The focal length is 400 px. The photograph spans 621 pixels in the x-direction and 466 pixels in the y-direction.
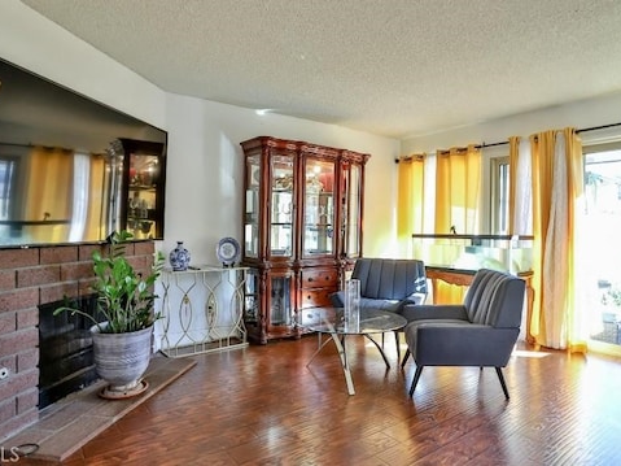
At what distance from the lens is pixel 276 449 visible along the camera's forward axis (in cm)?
208

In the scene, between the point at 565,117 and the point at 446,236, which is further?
the point at 446,236

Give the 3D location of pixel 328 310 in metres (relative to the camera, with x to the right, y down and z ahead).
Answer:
(0.17, 0.69, 3.55)

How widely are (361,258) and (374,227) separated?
3.24ft

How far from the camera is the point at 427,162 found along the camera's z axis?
16.8 ft

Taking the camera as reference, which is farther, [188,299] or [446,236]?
[446,236]

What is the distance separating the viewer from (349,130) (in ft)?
16.6

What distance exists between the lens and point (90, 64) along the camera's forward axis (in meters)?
2.86

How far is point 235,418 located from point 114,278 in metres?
1.17

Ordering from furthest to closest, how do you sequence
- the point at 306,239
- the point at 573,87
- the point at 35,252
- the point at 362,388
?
the point at 306,239, the point at 573,87, the point at 362,388, the point at 35,252

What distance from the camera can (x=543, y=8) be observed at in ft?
7.22

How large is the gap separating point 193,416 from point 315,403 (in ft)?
2.51

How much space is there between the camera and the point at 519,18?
7.58 ft

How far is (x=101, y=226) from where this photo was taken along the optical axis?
9.17 ft

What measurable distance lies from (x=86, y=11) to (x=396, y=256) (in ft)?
14.2

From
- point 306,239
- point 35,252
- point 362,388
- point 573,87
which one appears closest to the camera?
point 35,252

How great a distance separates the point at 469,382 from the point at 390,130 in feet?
10.6

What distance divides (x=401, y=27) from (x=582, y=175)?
8.27ft

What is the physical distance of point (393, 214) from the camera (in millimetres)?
5489

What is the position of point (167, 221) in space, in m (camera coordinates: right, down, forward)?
(-1.34, -0.11, 3.80)

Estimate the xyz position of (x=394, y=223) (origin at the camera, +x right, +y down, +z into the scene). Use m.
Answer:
(1.17, -0.13, 5.50)

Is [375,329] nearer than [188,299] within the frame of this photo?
Yes

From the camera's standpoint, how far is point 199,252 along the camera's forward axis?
400cm
